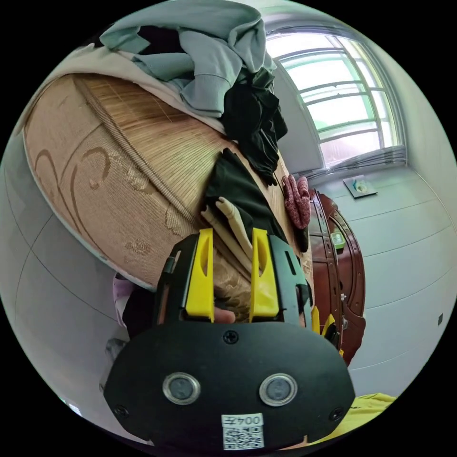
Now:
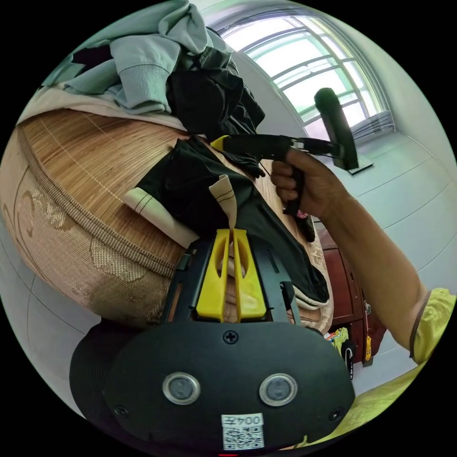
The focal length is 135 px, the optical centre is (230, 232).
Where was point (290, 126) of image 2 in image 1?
[306, 141]
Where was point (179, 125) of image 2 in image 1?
[221, 129]
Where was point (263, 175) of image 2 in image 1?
[275, 184]
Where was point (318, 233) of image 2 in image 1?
[311, 245]
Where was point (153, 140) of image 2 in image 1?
[204, 139]
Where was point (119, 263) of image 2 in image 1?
[185, 227]
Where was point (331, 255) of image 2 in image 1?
[319, 267]
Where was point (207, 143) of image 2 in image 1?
[238, 148]
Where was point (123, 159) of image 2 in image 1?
[187, 151]
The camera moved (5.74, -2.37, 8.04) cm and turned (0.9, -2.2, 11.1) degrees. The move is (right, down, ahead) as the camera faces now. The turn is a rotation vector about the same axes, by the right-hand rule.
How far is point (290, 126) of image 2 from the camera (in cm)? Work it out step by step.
Match in image 1: (306, 141)
Lens distortion: too large to triangulate
Depth by eye ≈ 170.2 cm
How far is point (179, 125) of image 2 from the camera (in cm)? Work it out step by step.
Match in image 1: (221, 129)
Lens distortion: too large to triangulate
Depth by eye ≈ 26.0 cm
